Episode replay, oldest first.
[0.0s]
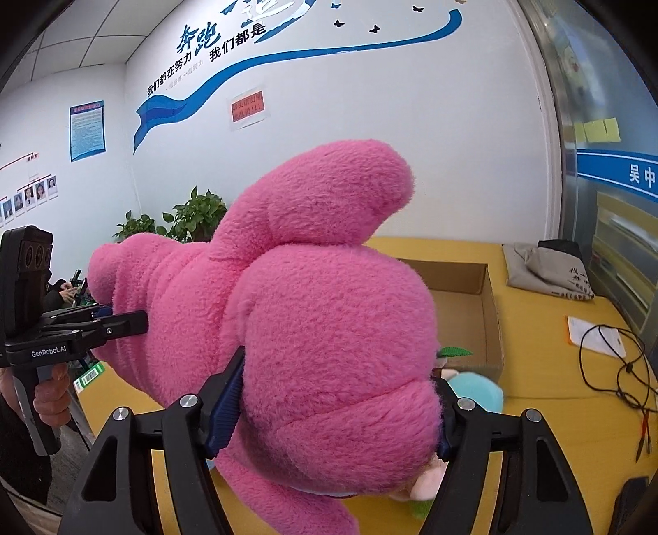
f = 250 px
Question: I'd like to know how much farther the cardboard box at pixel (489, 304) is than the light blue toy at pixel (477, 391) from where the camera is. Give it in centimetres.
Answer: 20.8

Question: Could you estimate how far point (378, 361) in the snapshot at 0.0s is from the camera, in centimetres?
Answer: 7.4

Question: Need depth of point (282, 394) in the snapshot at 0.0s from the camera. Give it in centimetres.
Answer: 7.7

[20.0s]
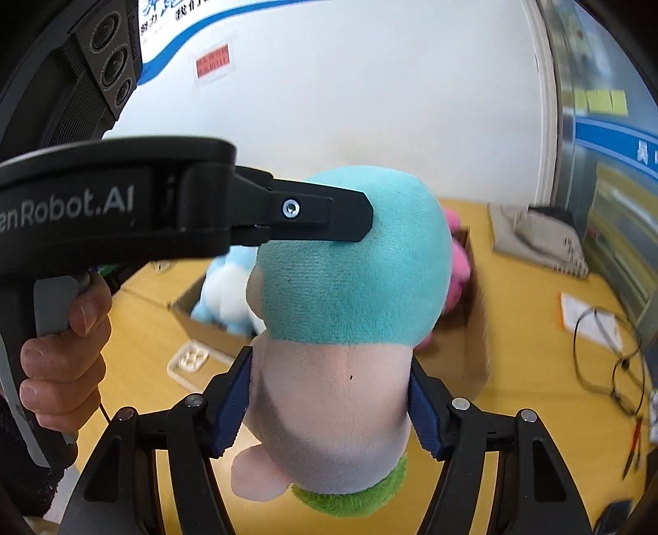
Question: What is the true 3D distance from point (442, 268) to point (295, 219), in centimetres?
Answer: 6.5

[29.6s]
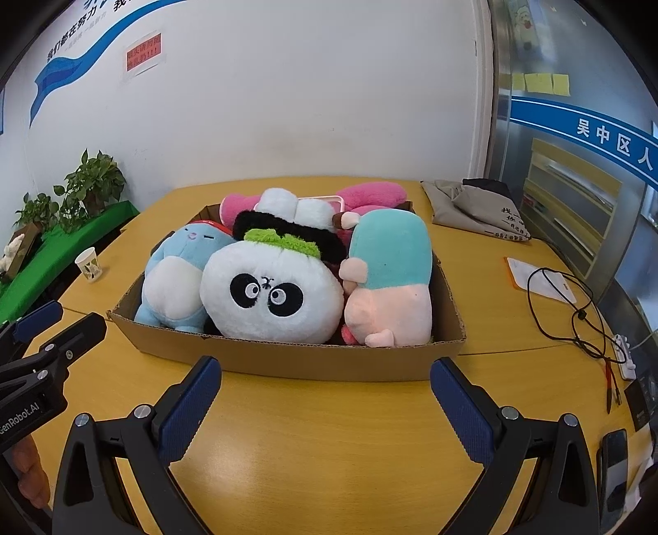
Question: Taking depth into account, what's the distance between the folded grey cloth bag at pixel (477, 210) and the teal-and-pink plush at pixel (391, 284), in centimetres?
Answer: 51.4

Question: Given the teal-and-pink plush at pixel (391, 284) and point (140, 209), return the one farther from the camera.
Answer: point (140, 209)

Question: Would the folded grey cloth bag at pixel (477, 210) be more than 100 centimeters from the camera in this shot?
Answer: No

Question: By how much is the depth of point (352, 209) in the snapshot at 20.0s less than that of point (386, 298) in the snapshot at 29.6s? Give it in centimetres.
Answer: 16.0

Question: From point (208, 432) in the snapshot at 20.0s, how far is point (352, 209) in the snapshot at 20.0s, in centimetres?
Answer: 8.5

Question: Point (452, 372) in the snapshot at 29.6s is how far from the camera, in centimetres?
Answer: 9.0

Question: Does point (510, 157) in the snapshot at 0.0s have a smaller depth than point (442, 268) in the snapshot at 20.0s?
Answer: No

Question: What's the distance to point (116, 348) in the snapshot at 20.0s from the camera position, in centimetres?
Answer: 38.5

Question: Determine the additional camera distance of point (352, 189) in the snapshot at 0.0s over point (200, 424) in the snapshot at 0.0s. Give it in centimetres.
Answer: 2.3

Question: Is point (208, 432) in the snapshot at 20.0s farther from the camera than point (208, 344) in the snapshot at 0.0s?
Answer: No

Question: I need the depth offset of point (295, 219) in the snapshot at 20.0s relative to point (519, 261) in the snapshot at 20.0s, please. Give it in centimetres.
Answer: -40.6

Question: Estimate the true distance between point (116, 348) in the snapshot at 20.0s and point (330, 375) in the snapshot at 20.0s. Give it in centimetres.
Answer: 54.5

